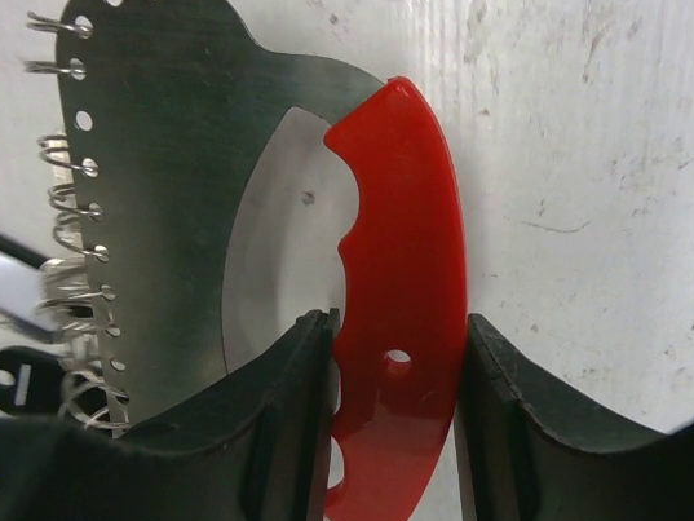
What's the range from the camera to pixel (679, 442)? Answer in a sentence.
From the viewpoint of this photo, pixel (679, 442) is 3.5 cm away.
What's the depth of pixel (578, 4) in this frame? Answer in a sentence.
Measured from the camera, pixel (578, 4) is 13.4 cm away.
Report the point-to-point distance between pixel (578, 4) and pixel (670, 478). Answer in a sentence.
The straight-line distance between pixel (578, 4) and pixel (670, 478) is 13.1 cm.
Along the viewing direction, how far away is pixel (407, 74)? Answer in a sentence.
The depth of pixel (407, 74) is 14.1 cm.
